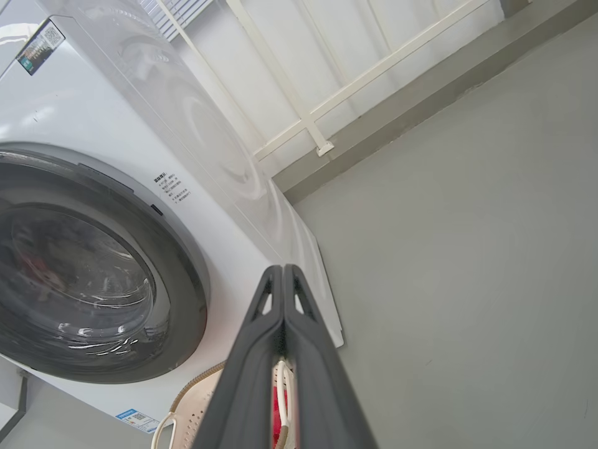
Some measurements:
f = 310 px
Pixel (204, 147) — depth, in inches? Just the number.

20.2

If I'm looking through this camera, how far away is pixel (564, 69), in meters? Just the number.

0.886

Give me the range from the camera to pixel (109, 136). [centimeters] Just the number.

37.2

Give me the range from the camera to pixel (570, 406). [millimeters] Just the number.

385

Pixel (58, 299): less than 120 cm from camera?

Yep.

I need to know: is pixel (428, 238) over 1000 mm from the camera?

Nope.

